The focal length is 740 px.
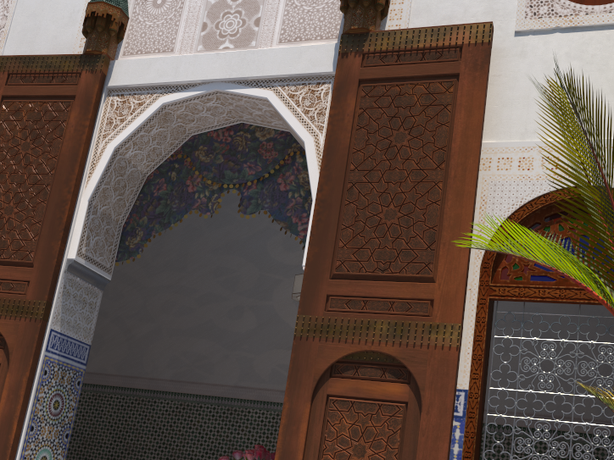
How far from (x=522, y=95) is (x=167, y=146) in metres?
1.57

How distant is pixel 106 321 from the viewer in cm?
574

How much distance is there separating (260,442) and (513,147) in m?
3.06

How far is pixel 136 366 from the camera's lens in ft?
18.0

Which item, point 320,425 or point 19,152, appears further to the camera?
point 19,152

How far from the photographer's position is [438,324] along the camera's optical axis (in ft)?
7.85

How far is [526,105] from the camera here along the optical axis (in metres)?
2.68

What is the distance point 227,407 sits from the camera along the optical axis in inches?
202

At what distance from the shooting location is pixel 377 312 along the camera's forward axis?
2491 millimetres

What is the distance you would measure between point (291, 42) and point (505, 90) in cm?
91

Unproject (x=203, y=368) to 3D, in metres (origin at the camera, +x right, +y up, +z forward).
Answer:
(-0.75, -1.00, 5.30)

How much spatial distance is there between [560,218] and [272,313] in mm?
3055

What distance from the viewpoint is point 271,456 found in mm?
3551

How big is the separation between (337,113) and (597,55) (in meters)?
0.93

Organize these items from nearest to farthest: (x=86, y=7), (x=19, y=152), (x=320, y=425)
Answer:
1. (x=320, y=425)
2. (x=19, y=152)
3. (x=86, y=7)

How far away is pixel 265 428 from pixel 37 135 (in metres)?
2.56

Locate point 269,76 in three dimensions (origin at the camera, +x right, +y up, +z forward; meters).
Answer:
(-0.15, 0.61, 3.09)

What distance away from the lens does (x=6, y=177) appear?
3268 millimetres

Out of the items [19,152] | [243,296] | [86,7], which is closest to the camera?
[19,152]

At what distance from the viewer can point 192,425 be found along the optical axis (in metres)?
5.15

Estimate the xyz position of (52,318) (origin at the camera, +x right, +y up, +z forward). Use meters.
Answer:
(-1.03, -0.36, 3.01)

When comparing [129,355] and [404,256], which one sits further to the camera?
[129,355]

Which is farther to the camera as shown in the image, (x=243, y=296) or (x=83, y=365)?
(x=243, y=296)
